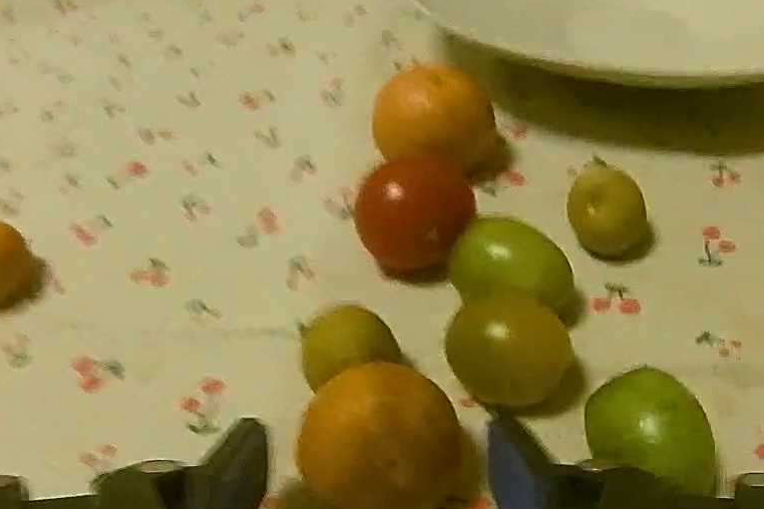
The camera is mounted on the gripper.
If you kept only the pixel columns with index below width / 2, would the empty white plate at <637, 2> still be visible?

no

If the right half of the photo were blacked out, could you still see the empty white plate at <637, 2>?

no

